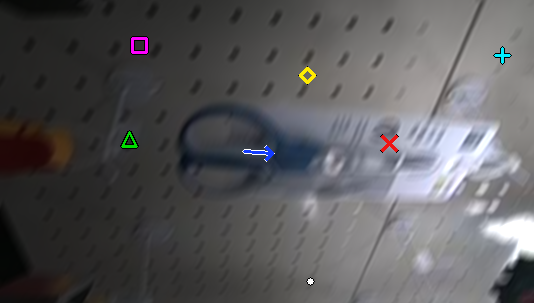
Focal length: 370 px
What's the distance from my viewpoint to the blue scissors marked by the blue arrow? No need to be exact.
about 9 inches
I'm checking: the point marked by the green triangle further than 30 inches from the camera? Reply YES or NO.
NO
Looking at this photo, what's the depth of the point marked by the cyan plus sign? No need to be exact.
about 12 inches
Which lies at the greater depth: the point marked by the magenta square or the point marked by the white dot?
the point marked by the white dot
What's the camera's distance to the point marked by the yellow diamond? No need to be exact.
about 12 inches
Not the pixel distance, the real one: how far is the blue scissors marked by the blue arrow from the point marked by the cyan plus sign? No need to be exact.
about 9 inches
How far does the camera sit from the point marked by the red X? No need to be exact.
about 9 inches
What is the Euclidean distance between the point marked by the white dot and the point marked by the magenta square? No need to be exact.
about 14 inches
